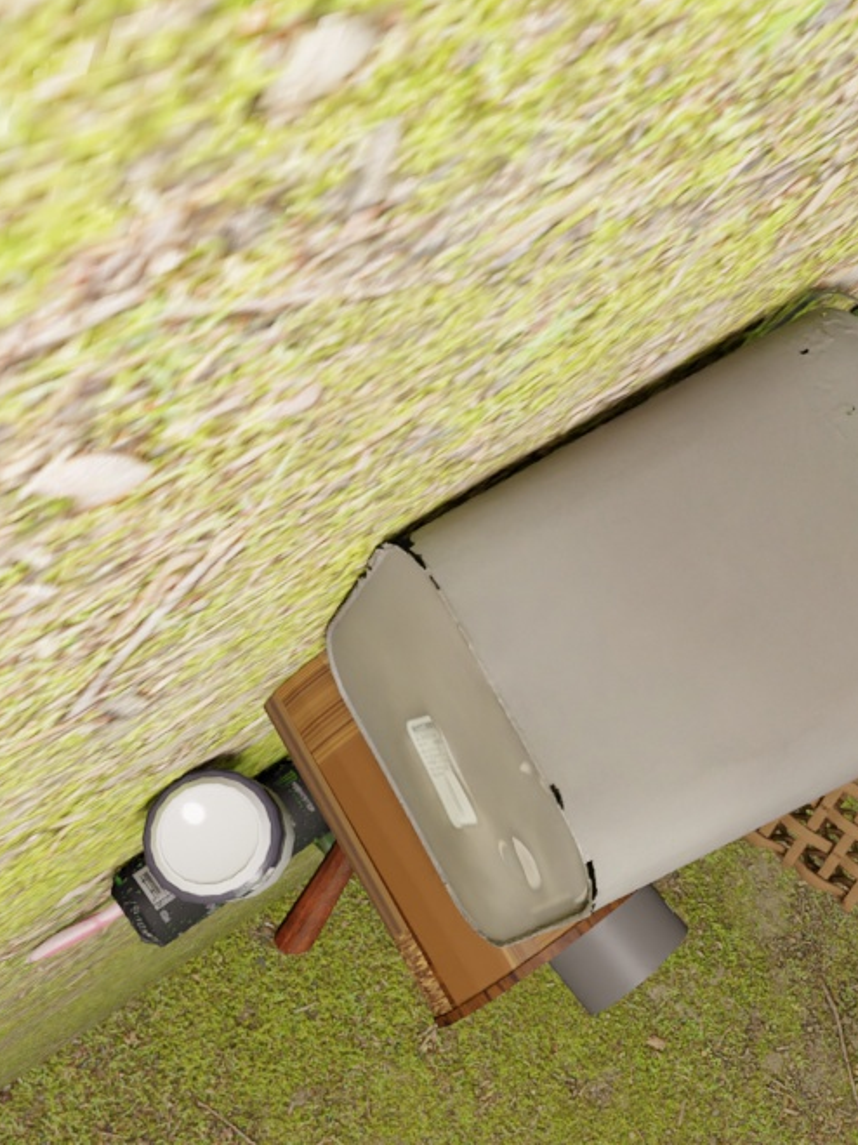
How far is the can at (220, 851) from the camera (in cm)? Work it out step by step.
Opposite edges: (113, 898), (304, 783)
Actual span ≈ 13.3 cm
Span in the image = √((304 − 113)² + (898 − 783)²) = 223 px
Focal length ≈ 1590 px
Depth = focal length × actual span ÷ span in the image = 1590 × 13.3 ÷ 223 = 94.8 cm
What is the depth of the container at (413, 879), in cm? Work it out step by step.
Opposite edges: (269, 696), (567, 948)
Actual span ≈ 18.4 cm
Span in the image = √((567 − 269)² + (948 − 696)²) = 390 px
Depth = focal length × actual span ÷ span in the image = 1590 × 18.4 ÷ 390 = 75.0 cm
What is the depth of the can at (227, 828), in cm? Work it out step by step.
Opposite edges: (143, 837), (290, 837)
Actual span ≈ 7.6 cm
Span in the image = 290 − 143 = 147 px
Depth = focal length × actual span ÷ span in the image = 1590 × 7.6 ÷ 147 = 82.2 cm
